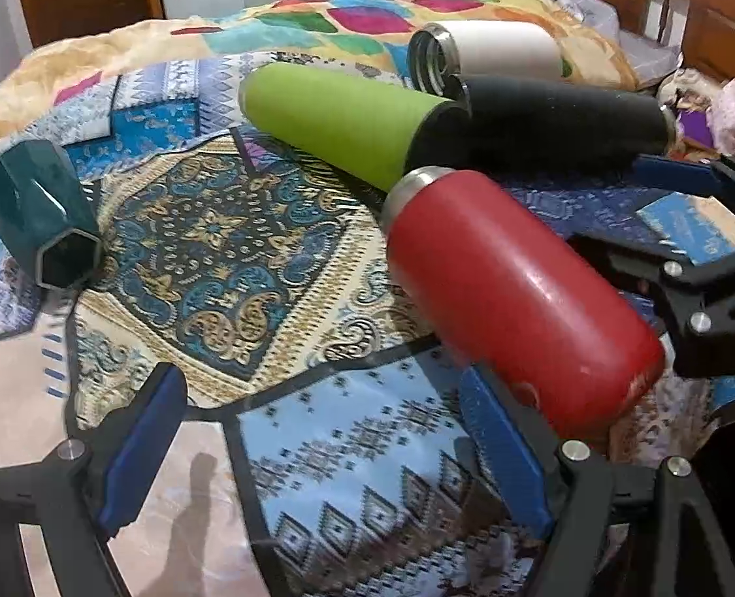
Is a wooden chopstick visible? No
Estimate depth: the patterned cloth at [218, 243]. Measure in cm. Reply in plain English. The patterned cloth at [218, 243] has a depth from the camera of 21cm.
